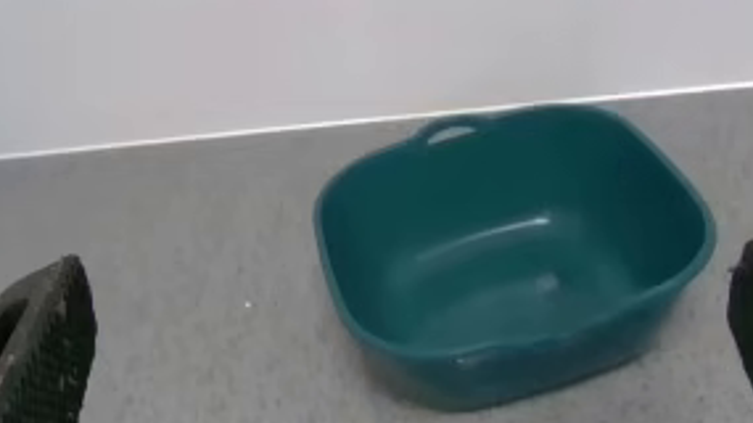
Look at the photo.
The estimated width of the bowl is 9in.
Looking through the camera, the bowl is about 23in away.
